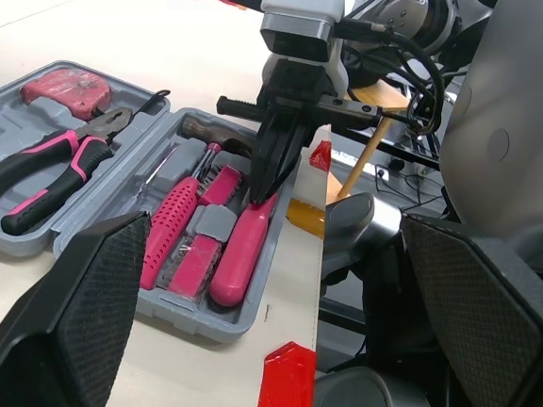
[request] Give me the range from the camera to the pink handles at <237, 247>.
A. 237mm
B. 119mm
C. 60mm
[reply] A. 237mm
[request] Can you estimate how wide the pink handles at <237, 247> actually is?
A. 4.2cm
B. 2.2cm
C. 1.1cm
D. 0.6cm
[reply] B. 2.2cm
